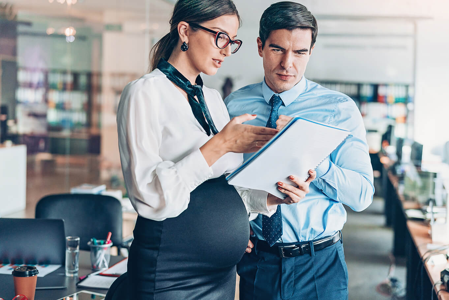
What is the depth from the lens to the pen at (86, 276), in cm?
202.7
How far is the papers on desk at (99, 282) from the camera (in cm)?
193.5
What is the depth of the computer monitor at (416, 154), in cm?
543.0
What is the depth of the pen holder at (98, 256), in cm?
212.5
